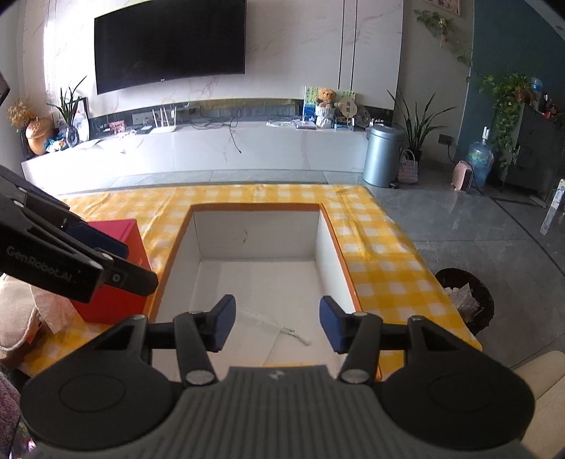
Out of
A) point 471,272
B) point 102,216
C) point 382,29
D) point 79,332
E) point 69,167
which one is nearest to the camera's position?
point 79,332

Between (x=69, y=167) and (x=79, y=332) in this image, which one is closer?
(x=79, y=332)

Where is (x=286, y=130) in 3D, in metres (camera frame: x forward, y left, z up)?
(1.701, -0.052, 0.732)

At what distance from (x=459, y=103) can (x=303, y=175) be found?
5.412 ft

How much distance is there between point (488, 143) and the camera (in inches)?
71.34

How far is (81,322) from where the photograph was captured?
0.329 meters

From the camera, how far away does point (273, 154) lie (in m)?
1.793

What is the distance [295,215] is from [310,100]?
168.0 centimetres

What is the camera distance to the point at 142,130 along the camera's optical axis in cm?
171.1

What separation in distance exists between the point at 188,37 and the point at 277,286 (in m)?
1.835

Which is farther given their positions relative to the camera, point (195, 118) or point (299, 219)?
point (195, 118)

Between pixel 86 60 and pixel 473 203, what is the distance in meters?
3.337

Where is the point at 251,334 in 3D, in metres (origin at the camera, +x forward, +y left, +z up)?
(0.350, 0.038, -0.133)

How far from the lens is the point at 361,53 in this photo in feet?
5.106

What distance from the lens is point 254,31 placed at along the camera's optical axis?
1.441 metres

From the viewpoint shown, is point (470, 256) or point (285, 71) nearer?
point (470, 256)

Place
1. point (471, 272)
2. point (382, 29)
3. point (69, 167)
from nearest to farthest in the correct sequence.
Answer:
point (471, 272), point (382, 29), point (69, 167)

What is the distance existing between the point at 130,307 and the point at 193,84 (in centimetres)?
187.1

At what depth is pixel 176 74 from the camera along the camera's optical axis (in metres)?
1.519

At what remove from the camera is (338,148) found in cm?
179.2

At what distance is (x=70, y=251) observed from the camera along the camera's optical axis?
0.342 ft

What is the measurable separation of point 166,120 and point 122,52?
2.285ft

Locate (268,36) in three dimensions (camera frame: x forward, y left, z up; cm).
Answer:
(147.5, 7.3, 142.9)
